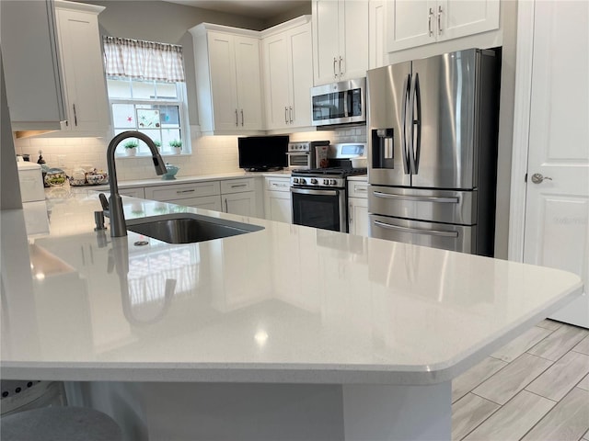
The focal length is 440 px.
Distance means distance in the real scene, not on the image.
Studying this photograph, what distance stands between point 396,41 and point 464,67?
0.78m

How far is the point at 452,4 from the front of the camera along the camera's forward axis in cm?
304

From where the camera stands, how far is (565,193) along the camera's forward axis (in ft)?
8.89

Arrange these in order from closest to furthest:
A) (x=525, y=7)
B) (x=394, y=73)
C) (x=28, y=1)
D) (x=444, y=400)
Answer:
(x=444, y=400) < (x=28, y=1) < (x=525, y=7) < (x=394, y=73)

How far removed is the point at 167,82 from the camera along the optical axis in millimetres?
4957

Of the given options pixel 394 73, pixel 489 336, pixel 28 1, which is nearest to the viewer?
pixel 489 336

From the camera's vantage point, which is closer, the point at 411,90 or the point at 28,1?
the point at 28,1

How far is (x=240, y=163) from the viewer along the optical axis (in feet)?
17.6

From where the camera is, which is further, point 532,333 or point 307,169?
point 307,169

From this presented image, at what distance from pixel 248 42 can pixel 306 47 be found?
32.9 inches

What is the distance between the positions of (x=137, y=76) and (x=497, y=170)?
3686 millimetres

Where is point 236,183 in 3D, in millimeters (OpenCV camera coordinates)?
(-635, -412, 4906)

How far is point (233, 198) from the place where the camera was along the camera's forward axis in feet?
16.0

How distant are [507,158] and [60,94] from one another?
274 centimetres

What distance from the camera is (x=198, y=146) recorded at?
17.2 ft

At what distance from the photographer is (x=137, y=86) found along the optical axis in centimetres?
481

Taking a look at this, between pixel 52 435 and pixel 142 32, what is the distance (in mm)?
4578

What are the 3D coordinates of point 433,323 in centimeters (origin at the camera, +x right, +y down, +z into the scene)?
(23, 17, 74)

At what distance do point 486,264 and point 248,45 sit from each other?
468cm

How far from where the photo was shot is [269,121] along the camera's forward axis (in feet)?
17.4

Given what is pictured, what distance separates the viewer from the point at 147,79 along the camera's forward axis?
481 centimetres

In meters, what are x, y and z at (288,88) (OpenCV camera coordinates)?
(-0.07, -1.47, 4.95)
